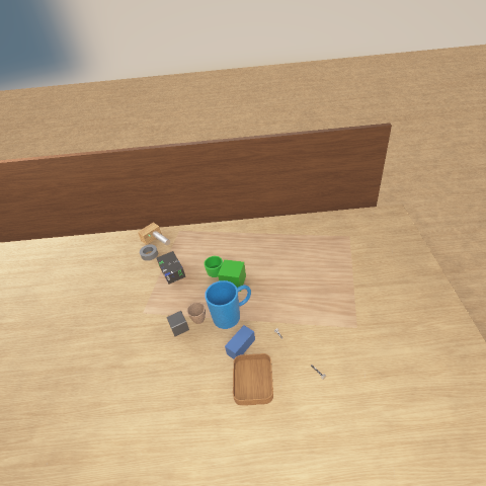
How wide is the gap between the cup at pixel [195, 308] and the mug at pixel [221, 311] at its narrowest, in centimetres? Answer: 1.1
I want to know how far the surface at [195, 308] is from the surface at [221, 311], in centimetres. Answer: 10.8
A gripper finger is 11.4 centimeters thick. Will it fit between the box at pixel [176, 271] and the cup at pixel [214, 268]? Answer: No.
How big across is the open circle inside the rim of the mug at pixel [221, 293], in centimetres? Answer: 7.1
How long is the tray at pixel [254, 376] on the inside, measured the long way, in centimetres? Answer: 10.1
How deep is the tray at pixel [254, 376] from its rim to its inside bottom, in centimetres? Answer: 2.1
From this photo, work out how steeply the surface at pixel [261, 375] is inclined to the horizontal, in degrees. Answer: 0
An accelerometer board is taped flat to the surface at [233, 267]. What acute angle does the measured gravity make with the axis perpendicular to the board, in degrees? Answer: 0
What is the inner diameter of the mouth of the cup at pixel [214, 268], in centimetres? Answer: 4.7
